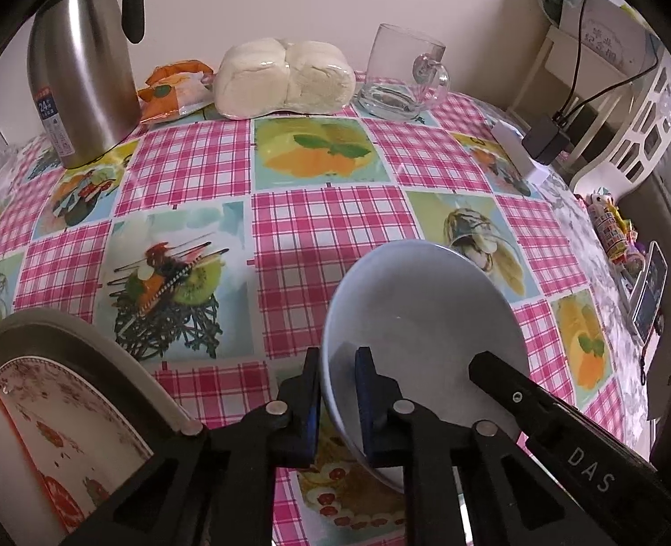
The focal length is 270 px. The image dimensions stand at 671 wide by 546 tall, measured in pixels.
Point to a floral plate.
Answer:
(60, 421)

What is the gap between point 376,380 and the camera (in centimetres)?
9.2

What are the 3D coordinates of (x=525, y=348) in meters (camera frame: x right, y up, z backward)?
(0.104, -0.039, -0.118)

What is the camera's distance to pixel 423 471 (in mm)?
50

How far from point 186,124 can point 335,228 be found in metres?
0.21

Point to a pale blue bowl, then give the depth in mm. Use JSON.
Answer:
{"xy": [425, 318], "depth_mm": 146}

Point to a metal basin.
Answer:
(91, 349)

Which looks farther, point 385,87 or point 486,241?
point 385,87

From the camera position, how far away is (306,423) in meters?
0.07

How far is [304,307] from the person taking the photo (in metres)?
0.16

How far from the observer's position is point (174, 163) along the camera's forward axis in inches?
7.90

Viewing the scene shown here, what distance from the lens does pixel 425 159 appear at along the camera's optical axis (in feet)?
0.84

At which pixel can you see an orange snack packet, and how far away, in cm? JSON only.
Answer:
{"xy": [171, 91], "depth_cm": 20.5}

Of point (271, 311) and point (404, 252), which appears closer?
point (404, 252)

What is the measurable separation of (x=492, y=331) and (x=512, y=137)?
346 millimetres

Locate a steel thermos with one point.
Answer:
(82, 82)

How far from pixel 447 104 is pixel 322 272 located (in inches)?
15.33

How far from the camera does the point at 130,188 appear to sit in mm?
182

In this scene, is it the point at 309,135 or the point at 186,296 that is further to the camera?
the point at 309,135

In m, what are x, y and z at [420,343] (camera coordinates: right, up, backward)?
(0.047, -0.039, -0.143)

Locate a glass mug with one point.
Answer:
[403, 69]

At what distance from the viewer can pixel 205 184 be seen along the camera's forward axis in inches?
7.66

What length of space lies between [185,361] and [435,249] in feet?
0.49
